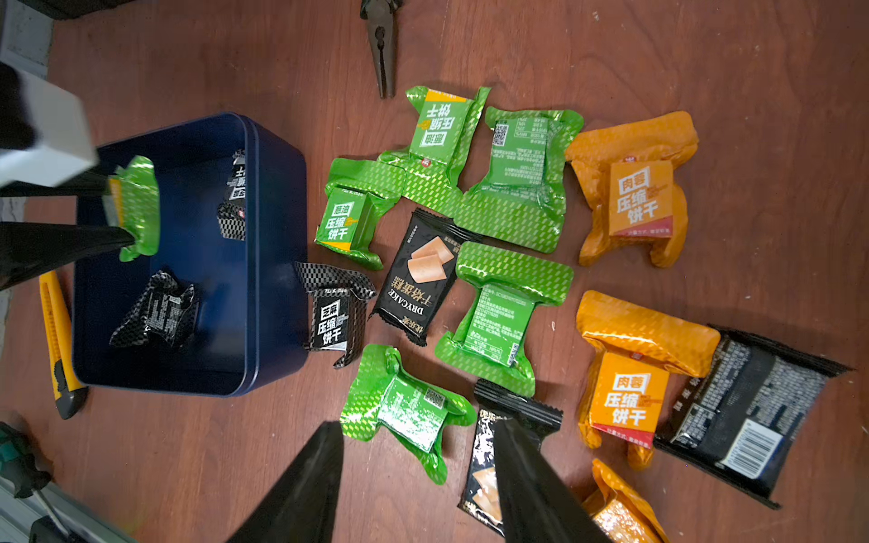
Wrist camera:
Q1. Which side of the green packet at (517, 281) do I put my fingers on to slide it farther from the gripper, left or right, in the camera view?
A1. Left

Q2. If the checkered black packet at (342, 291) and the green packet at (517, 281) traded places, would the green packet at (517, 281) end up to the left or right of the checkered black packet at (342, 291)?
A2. Left

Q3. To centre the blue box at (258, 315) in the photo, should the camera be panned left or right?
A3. Left

